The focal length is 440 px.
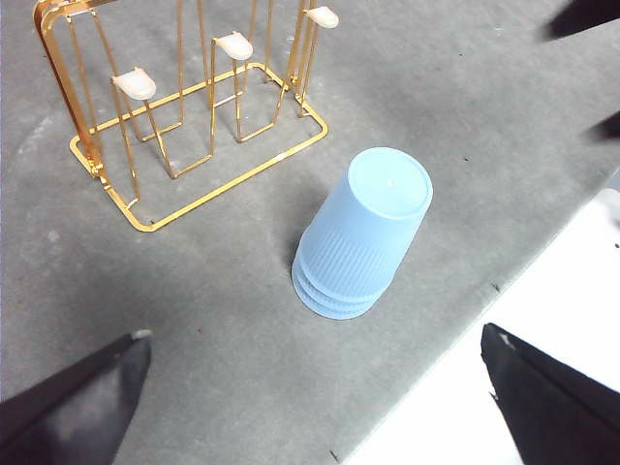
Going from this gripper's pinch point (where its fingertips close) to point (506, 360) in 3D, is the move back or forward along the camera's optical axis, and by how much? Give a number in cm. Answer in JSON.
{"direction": "back", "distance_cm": 1.9}

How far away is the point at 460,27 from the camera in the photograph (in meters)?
0.636

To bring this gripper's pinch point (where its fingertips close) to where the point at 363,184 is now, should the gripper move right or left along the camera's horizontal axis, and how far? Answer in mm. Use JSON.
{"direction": "right", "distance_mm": 29}

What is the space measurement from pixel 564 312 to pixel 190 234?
0.364m

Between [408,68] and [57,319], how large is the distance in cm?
48.1

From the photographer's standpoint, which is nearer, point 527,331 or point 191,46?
point 527,331

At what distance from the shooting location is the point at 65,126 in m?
0.429

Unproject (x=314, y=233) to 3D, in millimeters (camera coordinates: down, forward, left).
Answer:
(1, 331, 2)

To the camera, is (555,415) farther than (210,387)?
No

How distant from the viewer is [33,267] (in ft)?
1.171

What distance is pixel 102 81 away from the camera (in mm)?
465

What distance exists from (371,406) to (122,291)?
8.74 inches

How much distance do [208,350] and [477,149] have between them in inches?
14.77

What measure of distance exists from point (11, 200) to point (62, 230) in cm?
5.4

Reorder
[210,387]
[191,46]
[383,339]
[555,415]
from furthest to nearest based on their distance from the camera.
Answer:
[191,46] → [383,339] → [210,387] → [555,415]

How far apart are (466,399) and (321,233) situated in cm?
19.2

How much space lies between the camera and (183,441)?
1.037 ft

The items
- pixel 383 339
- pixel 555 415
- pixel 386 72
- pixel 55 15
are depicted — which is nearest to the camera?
pixel 555 415

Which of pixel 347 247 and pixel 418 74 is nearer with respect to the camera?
pixel 347 247

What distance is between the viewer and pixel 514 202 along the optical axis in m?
0.489

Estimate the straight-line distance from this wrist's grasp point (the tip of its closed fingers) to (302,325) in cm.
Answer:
25.7

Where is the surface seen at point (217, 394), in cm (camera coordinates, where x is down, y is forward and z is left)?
(12.3, 33.5, 7.6)

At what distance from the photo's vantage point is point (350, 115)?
51.0cm

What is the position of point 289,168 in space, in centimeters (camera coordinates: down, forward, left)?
(-6.7, 45.5, 2.9)

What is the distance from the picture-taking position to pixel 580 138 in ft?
1.854

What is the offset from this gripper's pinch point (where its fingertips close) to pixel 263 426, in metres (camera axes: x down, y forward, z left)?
(0.116, 0.207, 0.042)

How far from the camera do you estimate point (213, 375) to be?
0.342m
